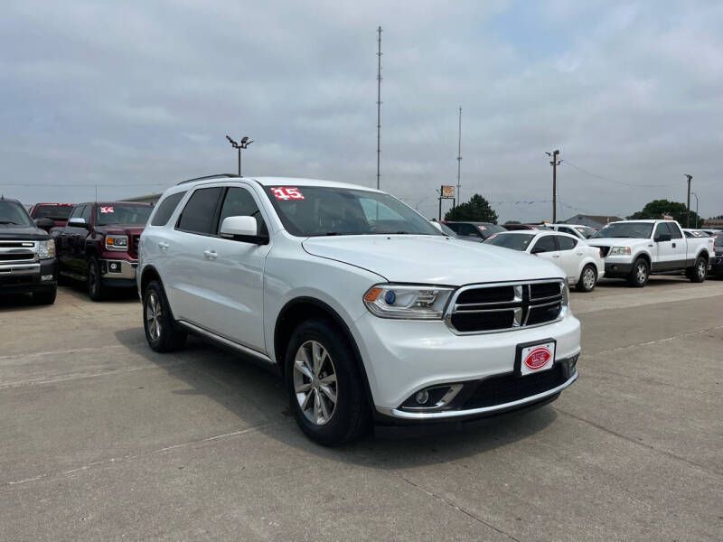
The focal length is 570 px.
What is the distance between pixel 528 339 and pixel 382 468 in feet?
3.71

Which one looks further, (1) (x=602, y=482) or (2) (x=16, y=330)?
(2) (x=16, y=330)

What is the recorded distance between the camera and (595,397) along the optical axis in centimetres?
469

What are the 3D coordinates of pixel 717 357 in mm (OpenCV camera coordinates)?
(3876, 941, 6262)

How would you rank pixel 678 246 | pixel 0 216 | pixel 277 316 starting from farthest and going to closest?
pixel 678 246
pixel 0 216
pixel 277 316

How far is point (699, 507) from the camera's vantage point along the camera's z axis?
9.45 feet

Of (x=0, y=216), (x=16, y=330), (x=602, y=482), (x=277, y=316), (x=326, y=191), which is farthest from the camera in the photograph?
(x=0, y=216)

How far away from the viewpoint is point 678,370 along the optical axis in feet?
18.5

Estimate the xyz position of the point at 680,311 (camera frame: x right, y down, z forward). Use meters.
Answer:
(5.50, 0.69, 9.92)

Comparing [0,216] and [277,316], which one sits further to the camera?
[0,216]

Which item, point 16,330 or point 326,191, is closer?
point 326,191

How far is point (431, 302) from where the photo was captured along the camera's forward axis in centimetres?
316

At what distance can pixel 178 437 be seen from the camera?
371 centimetres

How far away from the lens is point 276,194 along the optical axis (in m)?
4.48

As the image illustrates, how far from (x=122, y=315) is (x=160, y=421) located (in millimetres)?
5114

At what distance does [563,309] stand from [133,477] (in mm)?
2853

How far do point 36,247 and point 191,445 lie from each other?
6919mm

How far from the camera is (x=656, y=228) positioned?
15.4m

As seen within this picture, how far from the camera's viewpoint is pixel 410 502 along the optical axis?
9.46 feet

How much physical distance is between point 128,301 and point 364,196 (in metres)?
6.96

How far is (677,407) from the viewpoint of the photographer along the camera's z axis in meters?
4.47

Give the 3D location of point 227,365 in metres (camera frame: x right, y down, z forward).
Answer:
(-1.30, 0.92, 5.58)

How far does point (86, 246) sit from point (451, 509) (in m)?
9.60
